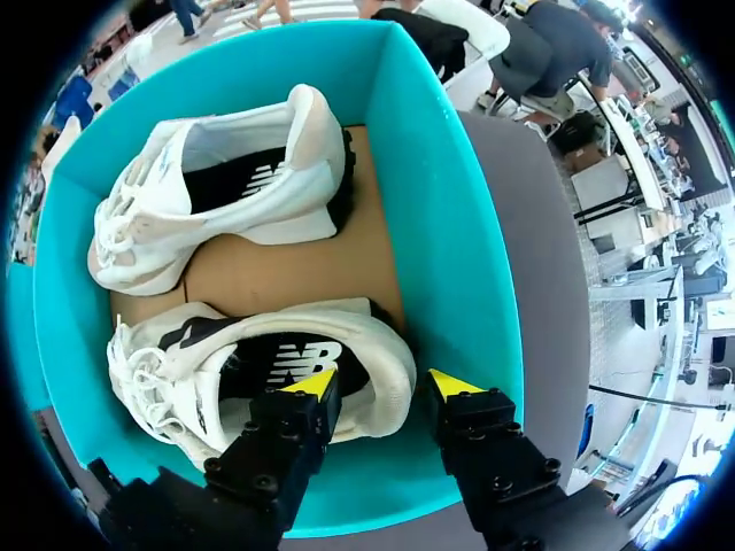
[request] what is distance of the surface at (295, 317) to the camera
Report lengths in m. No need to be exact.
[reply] 0.12
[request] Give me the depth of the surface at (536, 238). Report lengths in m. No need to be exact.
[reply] 0.27
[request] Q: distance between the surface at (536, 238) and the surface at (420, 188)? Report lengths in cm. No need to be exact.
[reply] 22
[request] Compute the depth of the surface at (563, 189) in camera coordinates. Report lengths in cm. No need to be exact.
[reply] 30
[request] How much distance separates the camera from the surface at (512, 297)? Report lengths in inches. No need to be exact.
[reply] 4
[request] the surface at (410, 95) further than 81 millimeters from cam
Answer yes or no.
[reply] yes
